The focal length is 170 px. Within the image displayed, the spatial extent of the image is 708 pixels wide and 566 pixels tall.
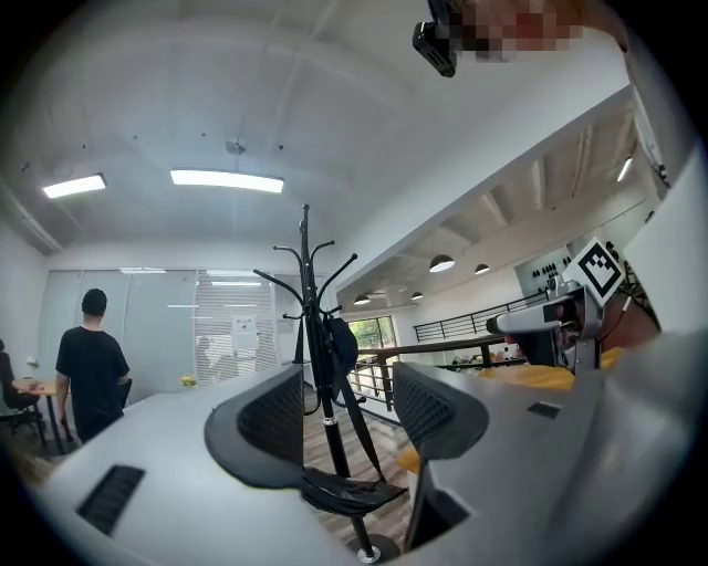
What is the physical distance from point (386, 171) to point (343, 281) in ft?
6.074

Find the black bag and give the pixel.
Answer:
[343, 489]

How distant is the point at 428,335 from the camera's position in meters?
6.823

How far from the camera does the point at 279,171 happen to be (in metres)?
2.185

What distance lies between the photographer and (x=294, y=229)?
3062mm

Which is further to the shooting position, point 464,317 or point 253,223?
point 464,317

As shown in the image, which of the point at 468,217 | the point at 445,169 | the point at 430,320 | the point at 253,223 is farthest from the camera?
the point at 430,320

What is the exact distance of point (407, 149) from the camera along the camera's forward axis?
5.810ft

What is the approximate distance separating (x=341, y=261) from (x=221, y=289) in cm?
198.5

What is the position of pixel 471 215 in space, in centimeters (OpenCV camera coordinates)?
(358.4, -202.6, 413.2)

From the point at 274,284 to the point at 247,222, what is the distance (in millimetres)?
1263

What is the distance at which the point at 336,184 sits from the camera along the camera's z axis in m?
2.602

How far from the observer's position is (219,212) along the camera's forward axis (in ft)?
7.442

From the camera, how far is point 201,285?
1884mm

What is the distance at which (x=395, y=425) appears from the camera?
1.800 m

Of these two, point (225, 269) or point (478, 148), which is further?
point (225, 269)

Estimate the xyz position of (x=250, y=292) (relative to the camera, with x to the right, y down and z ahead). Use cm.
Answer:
(-149.9, 14.3, 226.1)

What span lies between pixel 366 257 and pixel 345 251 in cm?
64.2
